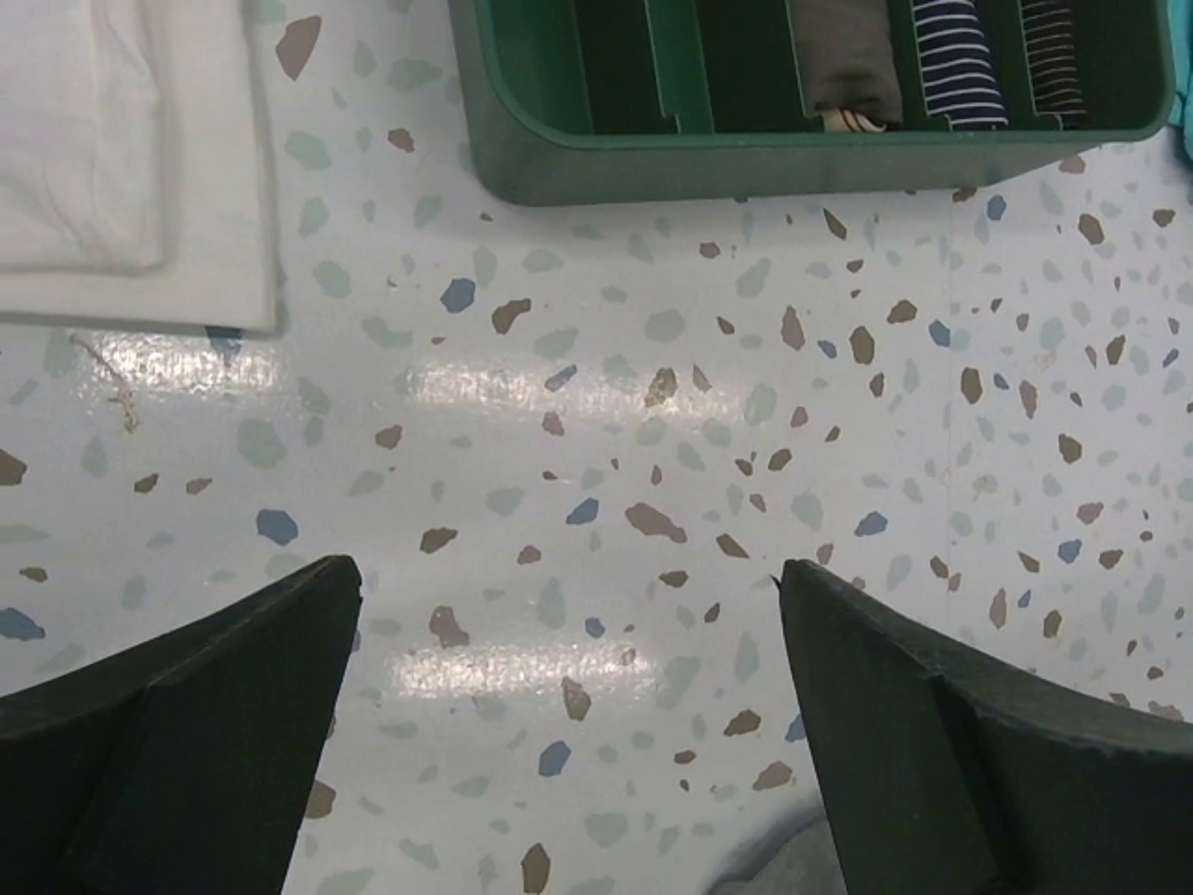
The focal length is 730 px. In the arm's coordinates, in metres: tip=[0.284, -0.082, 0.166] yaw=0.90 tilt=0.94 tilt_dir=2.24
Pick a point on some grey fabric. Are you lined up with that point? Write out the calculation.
Grey fabric: pixel (806, 867)
Going straight down, the gripper lands at: (470, 534)
Gap right in the picture ≈ 0.159 m
Gap up in the picture ≈ -0.160 m
Picture right, in the arm's axes = (cos(yaw), sin(yaw)) = (cos(0.90), sin(0.90)) = (0.622, 0.783)
Picture up, in the arm's axes = (-sin(yaw), cos(yaw)) = (-0.783, 0.622)
Move = gap right × picture right + gap up × picture up = 0.159 × (0.622, 0.783) + (-0.160) × (-0.783, 0.622) = (0.224, 0.025) m
Target = tip + move = (0.284, -0.082) + (0.224, 0.025) = (0.508, -0.057) m
Length of the move = √(0.224² + 0.025²) = 0.225 m
Lined up (within 0.02 m)? 0.225 ≥ 0.02, so no
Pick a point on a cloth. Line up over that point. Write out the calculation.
Cloth: pixel (843, 36)
Going straight down, the gripper lands at: (470, 534)
Gap right in the picture ≈ 0.134 m
Gap up in the picture ≈ 0.195 m
Picture right, in the arm's axes = (cos(yaw), sin(yaw)) = (cos(0.90), sin(0.90)) = (0.622, 0.783)
Picture up, in the arm's axes = (-sin(yaw), cos(yaw)) = (-0.783, 0.622)
Move = gap right × picture right + gap up × picture up = 0.134 × (0.622, 0.783) + 0.195 × (-0.783, 0.622) = (-0.069, 0.226) m
Target = tip + move = (0.284, -0.082) + (-0.069, 0.226) = (0.215, 0.144) m
Length of the move = √((-0.069)² + 0.226²) = 0.236 m
Lined up before moving (within 0.02 m)? 0.236 ≥ 0.02, so no
